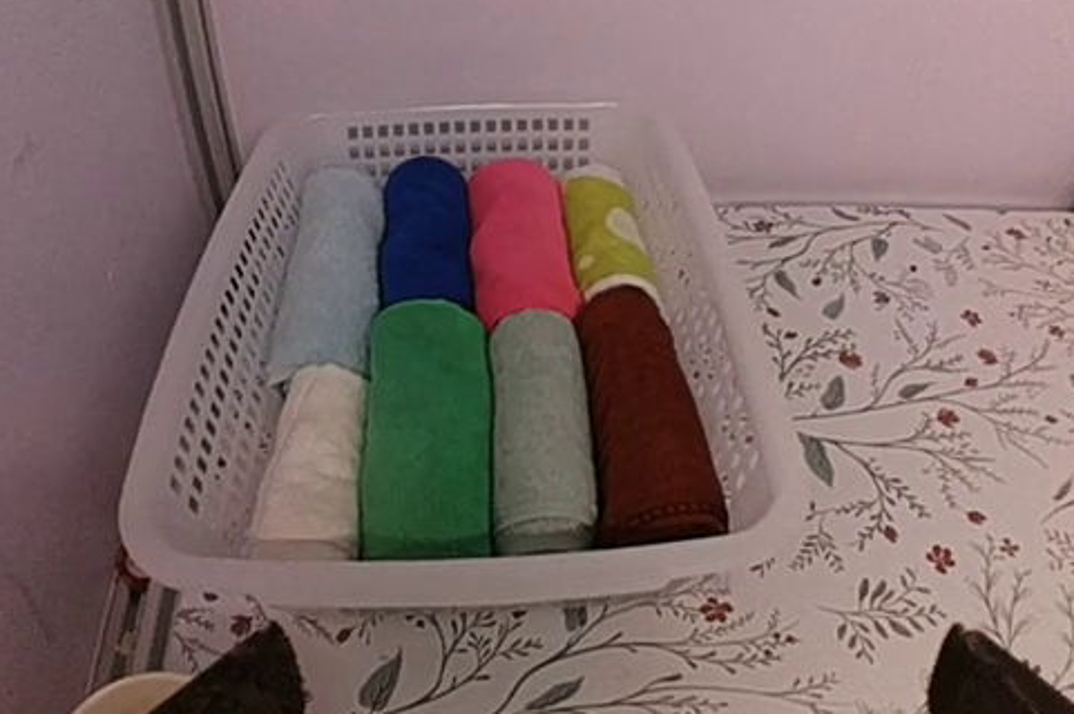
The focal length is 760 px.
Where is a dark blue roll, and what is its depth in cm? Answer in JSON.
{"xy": [425, 264], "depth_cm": 40.7}
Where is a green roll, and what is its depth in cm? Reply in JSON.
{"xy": [425, 498], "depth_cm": 29.9}
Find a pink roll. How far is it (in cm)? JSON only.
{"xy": [514, 195], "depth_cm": 46.4}
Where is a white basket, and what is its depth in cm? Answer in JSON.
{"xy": [206, 431], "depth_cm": 30.8}
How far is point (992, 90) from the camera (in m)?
0.581
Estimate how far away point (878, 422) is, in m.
0.436
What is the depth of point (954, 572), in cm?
35.8
